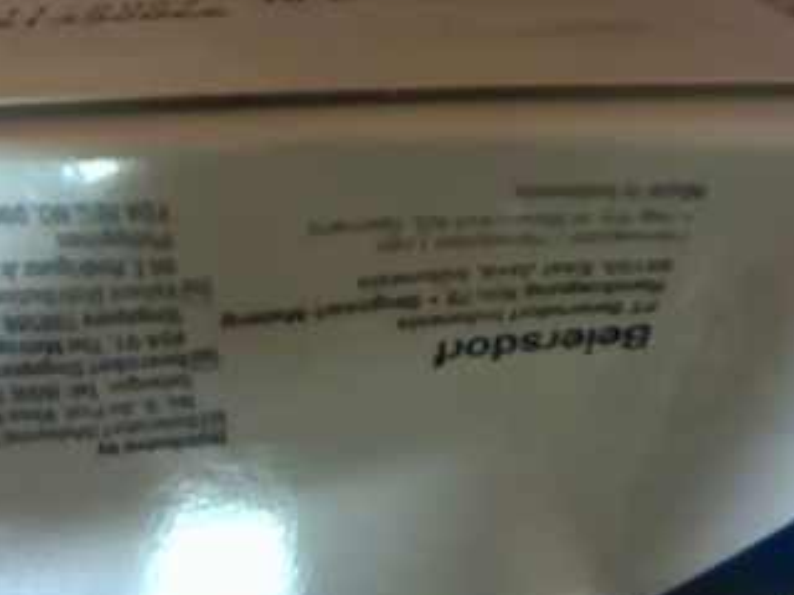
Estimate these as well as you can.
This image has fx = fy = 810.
offset to the white box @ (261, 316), gripper frame: Left 0.001 metres, up 0.044 metres, back 0.030 metres
